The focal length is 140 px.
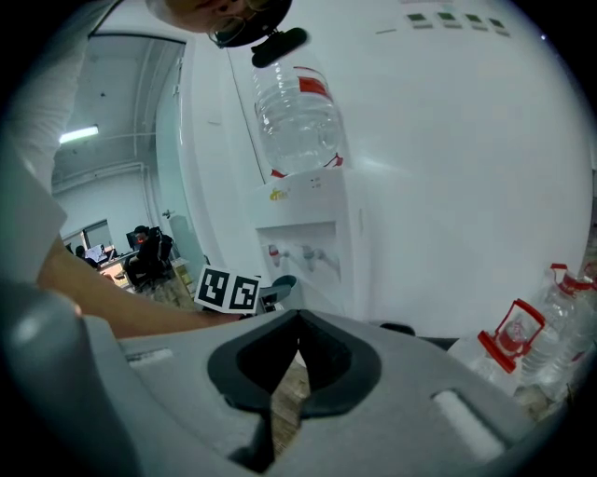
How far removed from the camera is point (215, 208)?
753 millimetres

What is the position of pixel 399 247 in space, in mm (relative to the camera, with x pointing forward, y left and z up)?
(461, -374, -34)

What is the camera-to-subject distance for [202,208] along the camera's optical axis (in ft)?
2.297

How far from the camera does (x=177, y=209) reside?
0.814m

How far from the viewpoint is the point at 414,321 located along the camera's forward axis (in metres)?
0.481

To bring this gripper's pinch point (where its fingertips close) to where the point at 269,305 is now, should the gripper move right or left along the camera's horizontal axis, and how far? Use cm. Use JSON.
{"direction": "left", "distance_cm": 5.7}

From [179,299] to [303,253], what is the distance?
210.4 cm

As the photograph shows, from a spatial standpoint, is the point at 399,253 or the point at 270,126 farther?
the point at 399,253

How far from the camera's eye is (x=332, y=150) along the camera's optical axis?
34.8cm

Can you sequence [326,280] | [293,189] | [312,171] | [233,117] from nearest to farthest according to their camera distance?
[312,171]
[293,189]
[326,280]
[233,117]

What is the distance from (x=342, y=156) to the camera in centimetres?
37.5

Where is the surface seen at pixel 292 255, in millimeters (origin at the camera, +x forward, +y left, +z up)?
(396, 20, -50)

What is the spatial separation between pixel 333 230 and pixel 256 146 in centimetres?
65.1

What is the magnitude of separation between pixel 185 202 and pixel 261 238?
625 millimetres

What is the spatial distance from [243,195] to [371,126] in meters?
0.747

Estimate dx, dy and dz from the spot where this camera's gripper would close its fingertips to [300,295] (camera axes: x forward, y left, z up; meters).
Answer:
(0.318, -0.011, -0.129)

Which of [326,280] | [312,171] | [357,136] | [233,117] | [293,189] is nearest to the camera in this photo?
[312,171]

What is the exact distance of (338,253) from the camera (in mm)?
299

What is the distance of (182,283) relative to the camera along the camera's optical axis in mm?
1368

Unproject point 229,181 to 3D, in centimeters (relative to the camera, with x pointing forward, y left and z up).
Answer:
(80.9, 45.1, 36.6)

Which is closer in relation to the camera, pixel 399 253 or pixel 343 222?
pixel 343 222

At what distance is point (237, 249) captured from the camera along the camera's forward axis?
87.4cm

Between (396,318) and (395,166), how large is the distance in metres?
0.646

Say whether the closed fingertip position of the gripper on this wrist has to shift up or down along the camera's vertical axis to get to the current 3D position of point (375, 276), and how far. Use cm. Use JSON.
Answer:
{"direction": "down", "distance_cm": 10.8}

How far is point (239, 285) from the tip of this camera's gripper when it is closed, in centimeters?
13.1

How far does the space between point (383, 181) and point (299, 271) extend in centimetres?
41.4

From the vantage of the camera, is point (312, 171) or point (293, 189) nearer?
point (312, 171)
